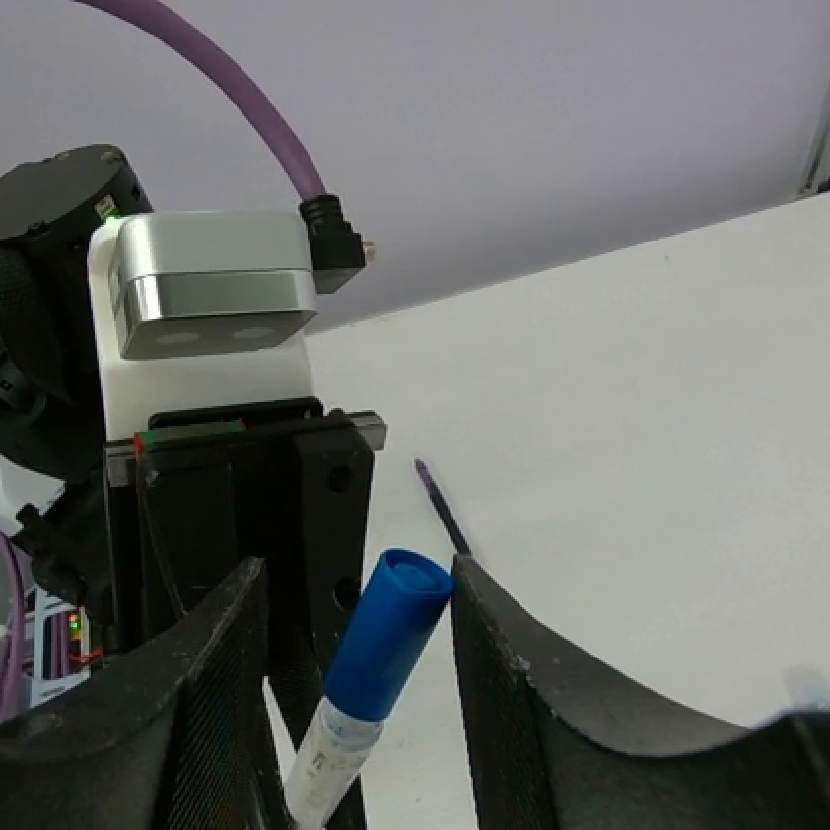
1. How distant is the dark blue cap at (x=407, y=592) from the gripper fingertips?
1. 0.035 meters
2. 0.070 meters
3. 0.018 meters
3
